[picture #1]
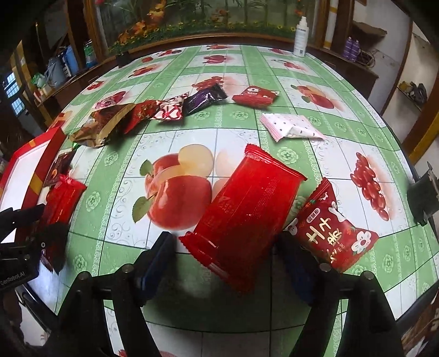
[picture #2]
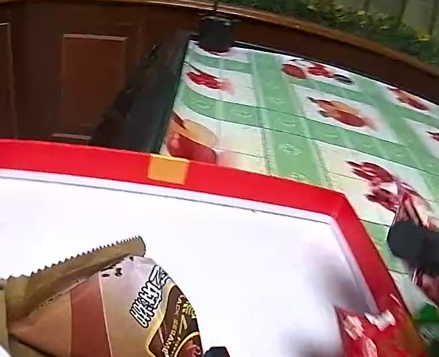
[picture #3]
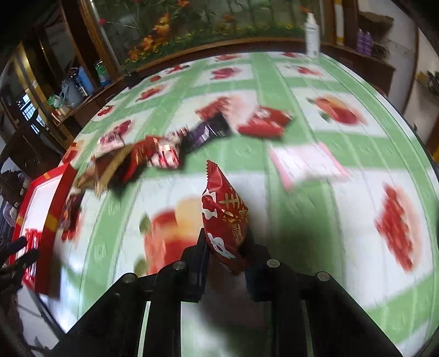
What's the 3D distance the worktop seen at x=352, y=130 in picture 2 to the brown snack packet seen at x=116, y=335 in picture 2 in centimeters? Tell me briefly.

Straight line: 47.8 centimetres.

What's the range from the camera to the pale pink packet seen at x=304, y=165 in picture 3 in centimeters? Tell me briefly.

Estimated at 13.1 centimetres.

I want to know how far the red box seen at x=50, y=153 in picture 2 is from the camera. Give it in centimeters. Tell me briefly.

I'd estimate 24.7 centimetres.

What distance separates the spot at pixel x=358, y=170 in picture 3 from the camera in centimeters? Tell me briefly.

I'd estimate 13.6 centimetres.

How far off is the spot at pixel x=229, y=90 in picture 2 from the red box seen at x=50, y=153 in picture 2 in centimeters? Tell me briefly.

Looks like 31.6 centimetres.

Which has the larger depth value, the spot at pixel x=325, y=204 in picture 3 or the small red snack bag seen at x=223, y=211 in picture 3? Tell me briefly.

the spot at pixel x=325, y=204 in picture 3

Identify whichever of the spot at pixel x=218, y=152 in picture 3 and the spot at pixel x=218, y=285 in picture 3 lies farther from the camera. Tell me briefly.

The spot at pixel x=218, y=152 in picture 3, I'd say.

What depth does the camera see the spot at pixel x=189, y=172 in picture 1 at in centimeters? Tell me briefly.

Estimated at 15.4 centimetres.

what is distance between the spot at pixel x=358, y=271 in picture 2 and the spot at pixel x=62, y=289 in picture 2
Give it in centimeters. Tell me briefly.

My estimate is 22.4 centimetres.

